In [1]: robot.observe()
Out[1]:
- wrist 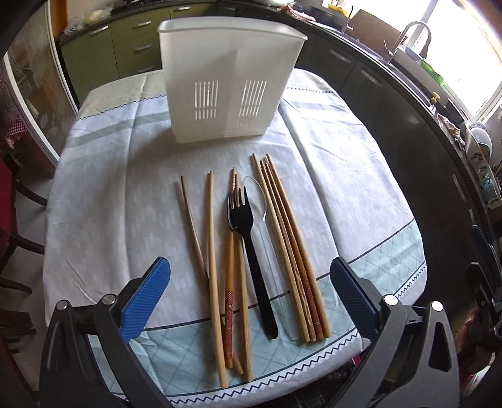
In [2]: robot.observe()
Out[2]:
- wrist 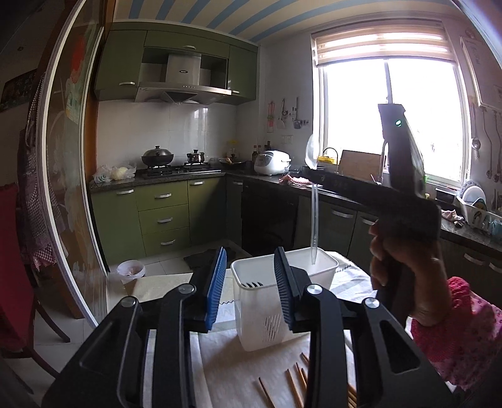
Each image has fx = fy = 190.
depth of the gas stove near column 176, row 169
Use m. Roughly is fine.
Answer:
Approximately 1.77 metres.
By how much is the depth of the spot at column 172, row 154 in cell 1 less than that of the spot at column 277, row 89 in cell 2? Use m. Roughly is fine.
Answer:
1.60 metres.
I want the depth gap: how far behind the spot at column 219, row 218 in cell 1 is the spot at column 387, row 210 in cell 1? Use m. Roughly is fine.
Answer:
Approximately 0.06 metres.
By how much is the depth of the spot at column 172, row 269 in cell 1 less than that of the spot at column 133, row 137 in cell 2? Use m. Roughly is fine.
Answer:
1.50 metres.
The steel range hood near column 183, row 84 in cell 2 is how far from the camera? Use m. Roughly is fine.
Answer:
Approximately 1.44 metres.
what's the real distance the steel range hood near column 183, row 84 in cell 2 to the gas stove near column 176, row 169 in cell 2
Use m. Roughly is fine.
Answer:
Approximately 0.83 metres.
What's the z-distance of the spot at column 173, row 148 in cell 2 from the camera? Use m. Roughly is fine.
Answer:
Approximately 1.99 metres.
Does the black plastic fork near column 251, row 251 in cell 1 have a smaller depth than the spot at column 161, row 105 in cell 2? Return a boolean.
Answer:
True
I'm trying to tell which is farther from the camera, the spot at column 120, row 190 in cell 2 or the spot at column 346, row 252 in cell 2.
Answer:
The spot at column 120, row 190 in cell 2.
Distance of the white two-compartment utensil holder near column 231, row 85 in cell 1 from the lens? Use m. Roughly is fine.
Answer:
Approximately 0.17 metres.
